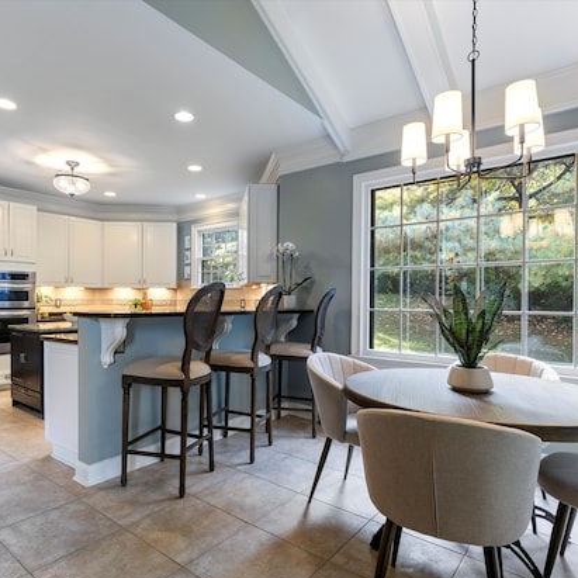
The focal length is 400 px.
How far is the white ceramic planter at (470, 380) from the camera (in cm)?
179.5
